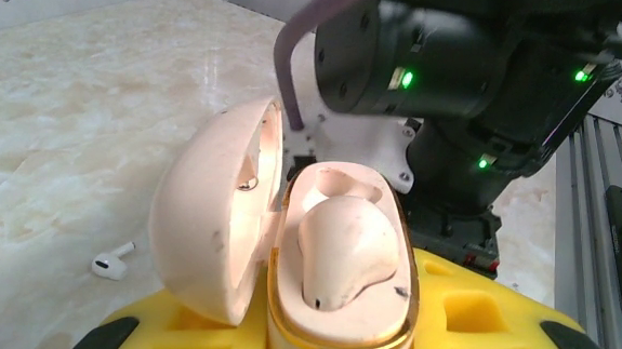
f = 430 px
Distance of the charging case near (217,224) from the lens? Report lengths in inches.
2.2 in.
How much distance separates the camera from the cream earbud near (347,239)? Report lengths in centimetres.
5.9 cm.
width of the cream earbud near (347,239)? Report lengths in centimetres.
1.4 cm.
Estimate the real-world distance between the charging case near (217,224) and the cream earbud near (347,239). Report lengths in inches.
0.7 in.
